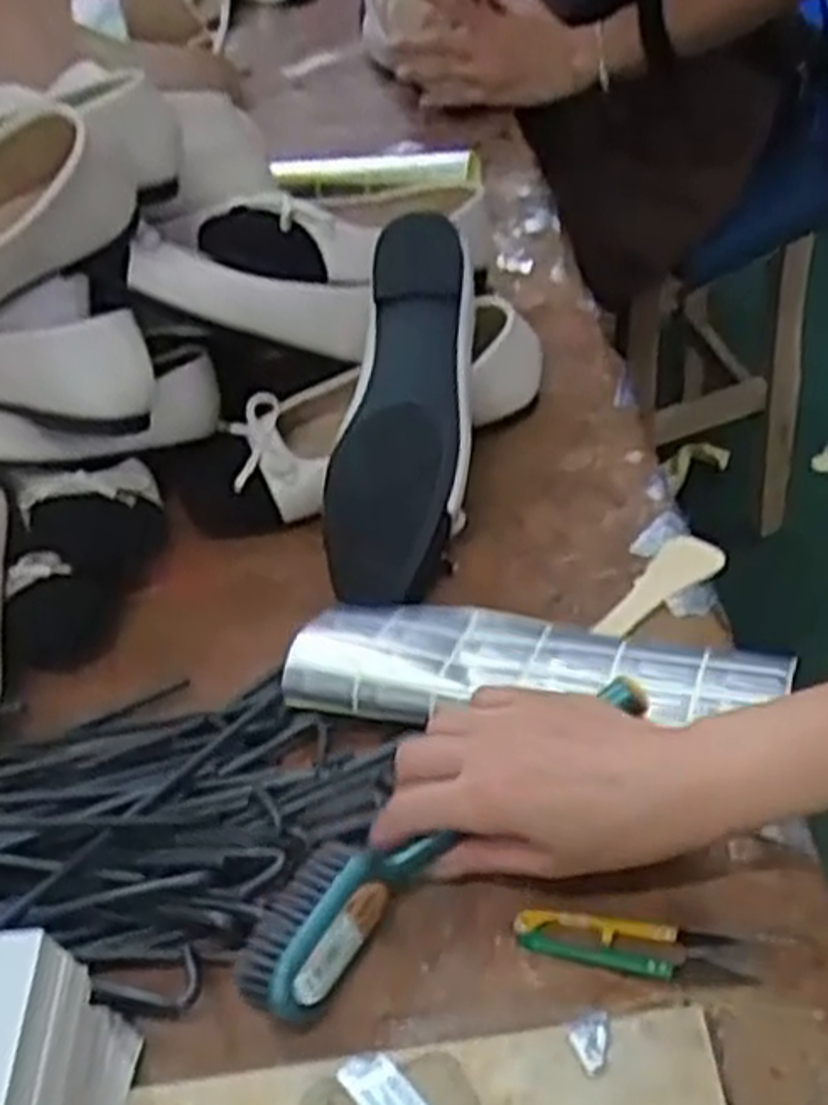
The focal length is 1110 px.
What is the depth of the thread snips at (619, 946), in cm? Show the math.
Edges: (512, 927), (750, 969)
True size across the view ≈ 10.3 cm
Size in the image = sqrt((750 - 512)^2 + (969 - 927)^2) = 242 px
Depth = focal length * true size / size in the image = 1110 * 10.3 / 242 = 47.2 cm
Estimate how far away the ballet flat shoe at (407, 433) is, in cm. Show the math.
Edges: (433, 213), (378, 607)
True size across the view ≈ 22.7 cm
Size in the image = sqrt((433 - 378)^2 + (607 - 213)^2) = 398 px
Depth = focal length * true size / size in the image = 1110 * 22.7 / 398 = 63.3 cm
